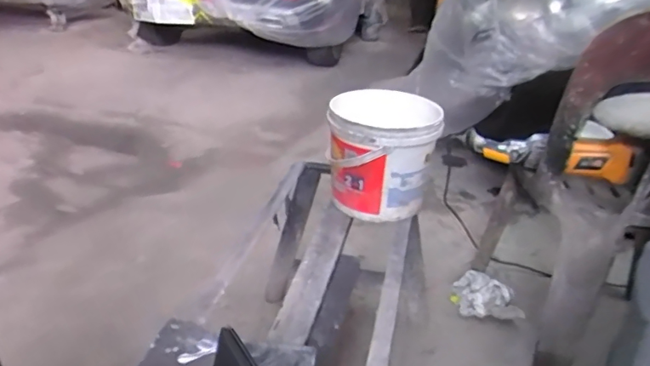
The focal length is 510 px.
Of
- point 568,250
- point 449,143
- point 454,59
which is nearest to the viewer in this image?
point 568,250

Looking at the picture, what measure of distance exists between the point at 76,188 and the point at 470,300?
55.61 inches

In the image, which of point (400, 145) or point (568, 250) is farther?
point (568, 250)

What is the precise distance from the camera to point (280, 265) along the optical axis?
3.941 ft

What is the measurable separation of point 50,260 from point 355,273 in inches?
35.54

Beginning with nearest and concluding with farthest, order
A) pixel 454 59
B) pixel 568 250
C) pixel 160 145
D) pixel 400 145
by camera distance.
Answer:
pixel 400 145, pixel 568 250, pixel 454 59, pixel 160 145

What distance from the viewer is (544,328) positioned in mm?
1023

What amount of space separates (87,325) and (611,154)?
3.936 feet

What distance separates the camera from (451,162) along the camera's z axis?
201.7cm

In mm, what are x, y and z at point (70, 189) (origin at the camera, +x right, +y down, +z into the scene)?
(-902, 23, 1811)

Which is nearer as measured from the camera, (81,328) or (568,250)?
(568,250)

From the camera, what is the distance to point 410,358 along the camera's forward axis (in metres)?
1.086

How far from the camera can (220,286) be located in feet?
2.401

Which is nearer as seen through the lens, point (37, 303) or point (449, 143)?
point (37, 303)

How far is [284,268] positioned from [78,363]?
493 millimetres

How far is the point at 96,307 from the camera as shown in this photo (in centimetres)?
130.8

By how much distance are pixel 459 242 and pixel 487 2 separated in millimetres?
741

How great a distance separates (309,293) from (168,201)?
1180 mm

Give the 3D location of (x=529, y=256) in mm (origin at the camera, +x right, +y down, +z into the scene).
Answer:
(592, 213, 1480)

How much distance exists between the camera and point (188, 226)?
1.630 metres

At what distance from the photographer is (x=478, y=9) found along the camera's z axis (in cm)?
158.9

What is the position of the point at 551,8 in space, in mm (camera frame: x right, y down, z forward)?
(641, -494, 1445)

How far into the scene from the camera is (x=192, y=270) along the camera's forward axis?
1.398 meters
